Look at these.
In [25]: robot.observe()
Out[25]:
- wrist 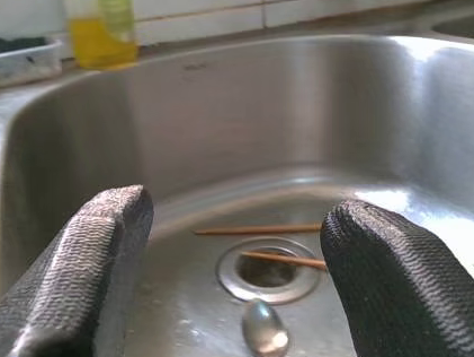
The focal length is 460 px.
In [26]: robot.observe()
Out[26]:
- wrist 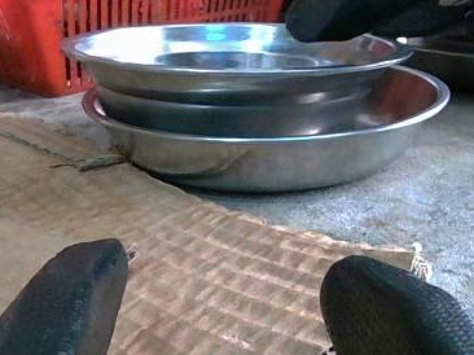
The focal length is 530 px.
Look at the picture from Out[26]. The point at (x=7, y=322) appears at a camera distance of 2.8 inches.
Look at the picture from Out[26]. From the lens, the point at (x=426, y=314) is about 2.9 inches away.
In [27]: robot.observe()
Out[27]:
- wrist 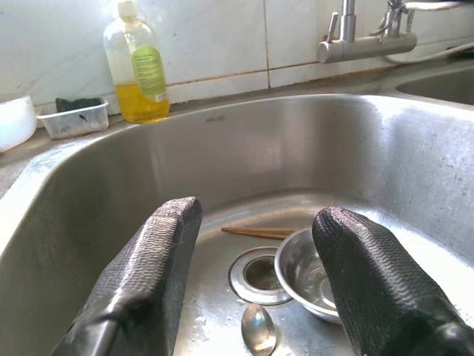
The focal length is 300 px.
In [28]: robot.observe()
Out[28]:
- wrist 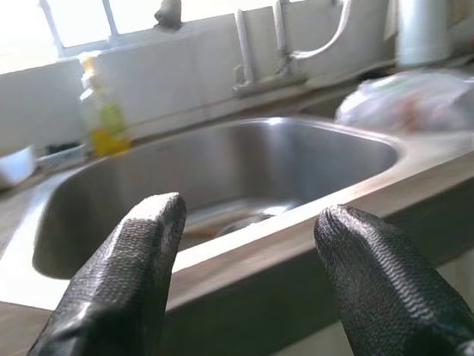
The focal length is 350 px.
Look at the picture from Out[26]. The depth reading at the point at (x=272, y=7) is 20.6 inches.
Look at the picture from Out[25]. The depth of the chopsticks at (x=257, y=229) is 21.0 inches.
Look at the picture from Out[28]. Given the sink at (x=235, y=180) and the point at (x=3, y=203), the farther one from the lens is the sink at (x=235, y=180).
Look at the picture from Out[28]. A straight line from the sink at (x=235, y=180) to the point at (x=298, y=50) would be 13.7 inches long.
